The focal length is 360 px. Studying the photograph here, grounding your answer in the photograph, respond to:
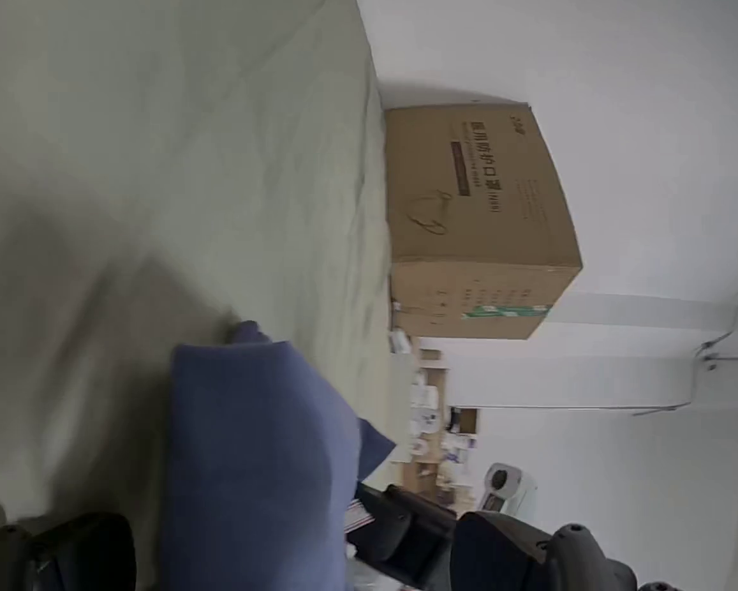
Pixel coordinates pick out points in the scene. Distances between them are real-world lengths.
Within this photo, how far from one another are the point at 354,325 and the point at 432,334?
951 mm

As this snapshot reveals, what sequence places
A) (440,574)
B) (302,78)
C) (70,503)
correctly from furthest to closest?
1. (302,78)
2. (440,574)
3. (70,503)

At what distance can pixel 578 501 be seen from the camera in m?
2.631

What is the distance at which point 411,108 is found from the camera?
112.2 centimetres

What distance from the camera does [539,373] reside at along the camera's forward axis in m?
2.962

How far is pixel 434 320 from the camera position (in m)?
1.176

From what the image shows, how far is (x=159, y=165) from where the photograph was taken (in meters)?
0.091

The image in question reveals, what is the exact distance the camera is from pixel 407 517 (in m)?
0.185

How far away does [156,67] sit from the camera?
0.087m

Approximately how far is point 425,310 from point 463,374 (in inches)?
83.66

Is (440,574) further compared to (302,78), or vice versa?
(302,78)

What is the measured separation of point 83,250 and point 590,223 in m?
1.879

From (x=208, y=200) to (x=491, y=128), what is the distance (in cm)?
113.6

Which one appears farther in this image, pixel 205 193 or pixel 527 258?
pixel 527 258

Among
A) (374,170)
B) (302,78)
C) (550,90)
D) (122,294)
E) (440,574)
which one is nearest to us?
(122,294)

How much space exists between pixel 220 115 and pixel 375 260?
44.7 centimetres

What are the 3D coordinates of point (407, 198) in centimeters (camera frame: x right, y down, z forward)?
(10.8, -25.7, 95.5)

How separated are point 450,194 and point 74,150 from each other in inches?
37.73

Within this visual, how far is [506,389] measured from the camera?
9.731ft

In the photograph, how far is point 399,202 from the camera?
3.121ft

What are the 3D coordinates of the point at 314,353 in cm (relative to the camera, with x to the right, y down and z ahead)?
(-3.7, 4.0, 24.6)

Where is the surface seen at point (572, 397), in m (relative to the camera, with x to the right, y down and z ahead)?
(1.844, 0.803, 2.867)

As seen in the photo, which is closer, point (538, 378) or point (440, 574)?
point (440, 574)
